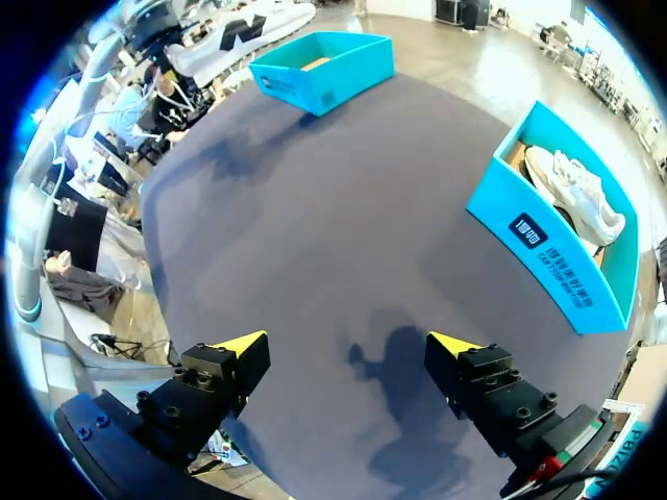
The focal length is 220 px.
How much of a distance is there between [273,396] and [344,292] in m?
0.22

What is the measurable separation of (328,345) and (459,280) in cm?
22.7

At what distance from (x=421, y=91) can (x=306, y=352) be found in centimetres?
68.6

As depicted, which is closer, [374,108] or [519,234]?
[519,234]

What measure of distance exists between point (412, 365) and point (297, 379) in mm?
183

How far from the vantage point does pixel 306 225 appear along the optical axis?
0.39 meters

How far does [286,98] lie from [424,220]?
53.2 centimetres

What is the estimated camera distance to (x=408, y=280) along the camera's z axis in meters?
0.33

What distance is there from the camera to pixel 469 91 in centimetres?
44.4

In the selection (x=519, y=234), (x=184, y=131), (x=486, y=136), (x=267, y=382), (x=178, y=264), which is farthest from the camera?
(x=184, y=131)

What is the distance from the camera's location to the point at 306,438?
0.897 ft

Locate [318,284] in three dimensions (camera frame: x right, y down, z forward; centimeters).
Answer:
(-4.8, 4.6, 35.0)

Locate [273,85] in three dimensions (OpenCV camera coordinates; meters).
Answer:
(-0.225, -0.512, 0.484)

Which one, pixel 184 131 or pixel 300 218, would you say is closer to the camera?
pixel 300 218

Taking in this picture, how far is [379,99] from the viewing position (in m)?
0.47

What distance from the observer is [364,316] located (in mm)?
324

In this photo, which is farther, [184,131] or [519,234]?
[184,131]

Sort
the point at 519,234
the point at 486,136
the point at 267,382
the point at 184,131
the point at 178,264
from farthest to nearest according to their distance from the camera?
the point at 184,131 > the point at 178,264 > the point at 486,136 > the point at 267,382 > the point at 519,234

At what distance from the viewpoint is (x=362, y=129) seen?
1.433ft

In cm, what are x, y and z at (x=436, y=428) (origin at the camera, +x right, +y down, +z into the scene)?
(14.0, 27.5, 24.8)

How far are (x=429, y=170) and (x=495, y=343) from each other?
331 mm

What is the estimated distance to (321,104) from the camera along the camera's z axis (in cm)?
44.3

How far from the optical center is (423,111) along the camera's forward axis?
0.43m
